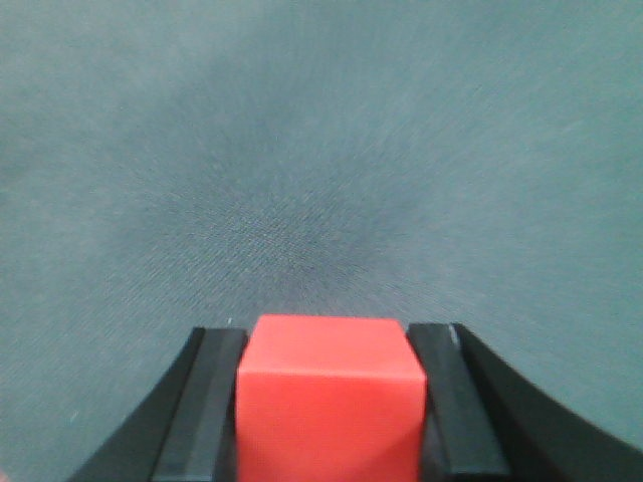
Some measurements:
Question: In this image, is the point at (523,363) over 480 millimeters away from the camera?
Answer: No

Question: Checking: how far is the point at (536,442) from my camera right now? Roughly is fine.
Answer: 67 millimeters

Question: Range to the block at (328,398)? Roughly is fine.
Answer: 90 millimeters

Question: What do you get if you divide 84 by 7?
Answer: Twelve

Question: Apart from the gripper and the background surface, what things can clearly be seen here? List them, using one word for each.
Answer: Block

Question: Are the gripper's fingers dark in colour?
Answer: Yes, they are

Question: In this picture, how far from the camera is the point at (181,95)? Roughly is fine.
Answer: 311 millimeters

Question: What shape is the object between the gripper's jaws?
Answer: A rectangular block

